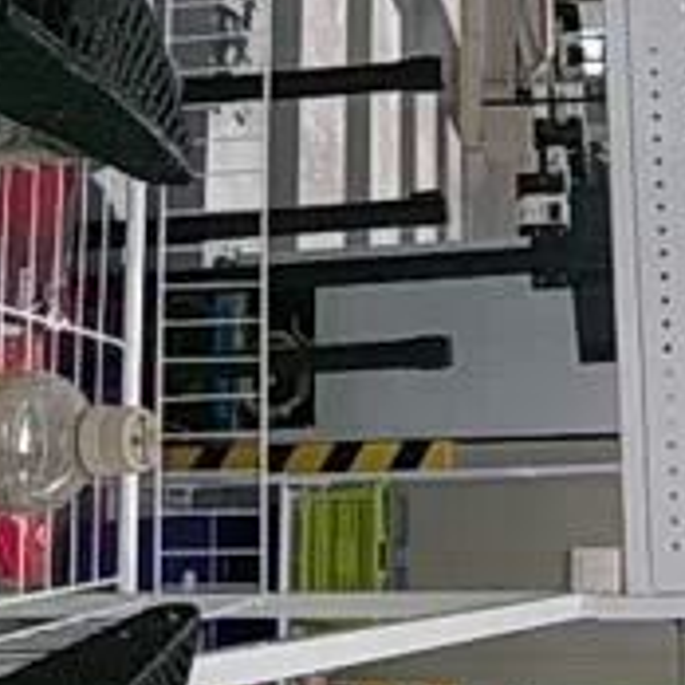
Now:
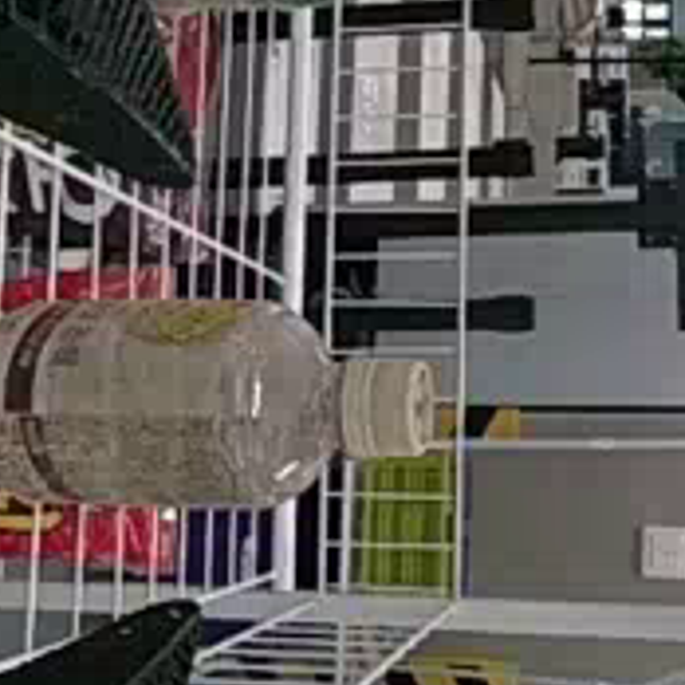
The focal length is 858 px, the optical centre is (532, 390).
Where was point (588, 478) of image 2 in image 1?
[520, 504]
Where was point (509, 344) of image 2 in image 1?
[442, 380]
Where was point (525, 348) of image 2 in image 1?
[451, 383]
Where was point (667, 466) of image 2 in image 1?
[593, 490]
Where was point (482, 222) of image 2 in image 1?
[390, 271]
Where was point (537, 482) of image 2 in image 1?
[472, 510]
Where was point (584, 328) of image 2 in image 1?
[512, 363]
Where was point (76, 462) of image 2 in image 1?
out of view
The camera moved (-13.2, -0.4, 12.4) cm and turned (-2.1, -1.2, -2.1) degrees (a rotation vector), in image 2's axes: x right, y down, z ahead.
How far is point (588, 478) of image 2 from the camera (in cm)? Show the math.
Match in image 1: (520, 504)
Lens distortion: small
Without the rotation = (520, 504) rotated by (2.1, 1.2, 2.1) degrees = (534, 472)
Parallax in x = 534 - 588 = -54 px
Pixels from centre = 534 - 532 = 2 px
Depth = (focal length · move right - pixels from centre · move ahead) / parallax = (858 · (-13.2) - 2 · 12.4) / (-54) = (-11325.6 - 24.8) / (-54) = -11350.4 / (-54) = 210.2 cm
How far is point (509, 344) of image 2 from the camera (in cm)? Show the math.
Match in image 1: (442, 380)
Lens distortion: small
Without the rotation = (442, 380) rotated by (2.1, 1.2, 2.1) degrees = (461, 346)
Parallax in x = 461 - 509 = -48 px
Pixels from centre = 461 - 532 = -71 px
Depth = (focal length · move right - pixels from centre · move ahead) / parallax = (858 · (-13.2) - (-71) · 12.4) / (-48) = (-11325.6 - (-880.4)) / (-48) = -10445.2 / (-48) = 217.6 cm
